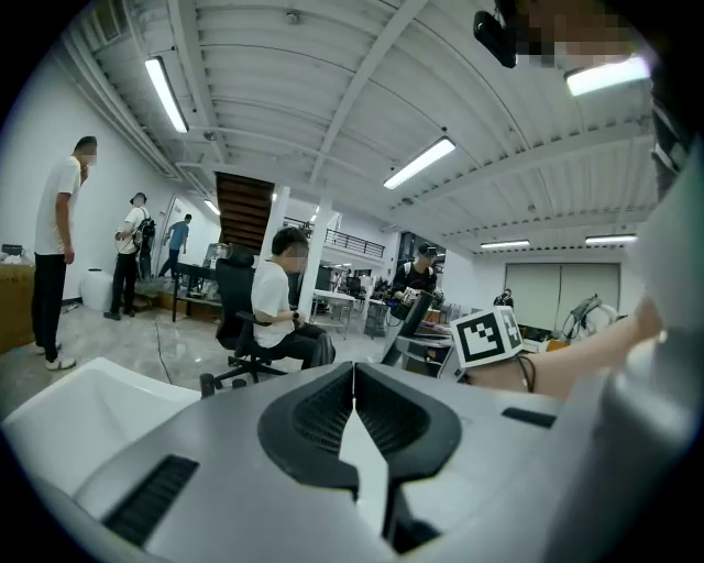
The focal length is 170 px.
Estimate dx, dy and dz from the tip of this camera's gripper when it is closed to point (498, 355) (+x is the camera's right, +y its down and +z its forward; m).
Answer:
(0.168, 0.035, 0.039)

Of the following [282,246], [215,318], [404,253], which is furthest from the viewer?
[404,253]

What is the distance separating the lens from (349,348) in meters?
2.66

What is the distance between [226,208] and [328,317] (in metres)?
3.51

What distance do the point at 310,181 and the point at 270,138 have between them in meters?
1.13

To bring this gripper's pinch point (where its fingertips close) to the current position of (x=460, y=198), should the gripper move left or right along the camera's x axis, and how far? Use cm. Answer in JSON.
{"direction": "right", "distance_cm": 204.2}

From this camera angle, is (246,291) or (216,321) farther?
(216,321)

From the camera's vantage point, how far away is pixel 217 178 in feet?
8.46

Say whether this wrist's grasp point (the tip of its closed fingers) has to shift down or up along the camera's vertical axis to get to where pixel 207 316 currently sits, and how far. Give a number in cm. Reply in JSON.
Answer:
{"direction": "down", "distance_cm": 54.6}

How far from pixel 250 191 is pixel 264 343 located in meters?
3.50

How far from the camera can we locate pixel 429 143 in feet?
5.40

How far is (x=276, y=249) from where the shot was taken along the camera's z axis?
0.94m

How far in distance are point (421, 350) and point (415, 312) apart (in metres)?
0.08

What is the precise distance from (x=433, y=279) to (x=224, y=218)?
4.71 meters

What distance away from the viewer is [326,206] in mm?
3072

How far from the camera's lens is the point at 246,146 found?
81.35 inches

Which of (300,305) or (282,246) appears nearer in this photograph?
(282,246)

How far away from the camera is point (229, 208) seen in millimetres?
3219

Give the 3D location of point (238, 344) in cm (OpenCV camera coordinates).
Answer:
(-77.1, 43.6, 97.5)

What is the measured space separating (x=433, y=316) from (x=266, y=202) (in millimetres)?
4763

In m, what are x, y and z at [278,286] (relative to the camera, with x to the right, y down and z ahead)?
(-0.410, 0.029, 0.906)

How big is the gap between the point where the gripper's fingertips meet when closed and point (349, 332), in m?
3.59

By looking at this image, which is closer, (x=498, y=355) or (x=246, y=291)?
(x=498, y=355)

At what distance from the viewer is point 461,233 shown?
12.576 feet

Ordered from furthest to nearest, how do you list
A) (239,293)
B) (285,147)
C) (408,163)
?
(285,147)
(408,163)
(239,293)

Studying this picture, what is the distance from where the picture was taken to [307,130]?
5.816 ft

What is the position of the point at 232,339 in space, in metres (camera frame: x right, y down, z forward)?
(-0.886, 0.436, 1.062)
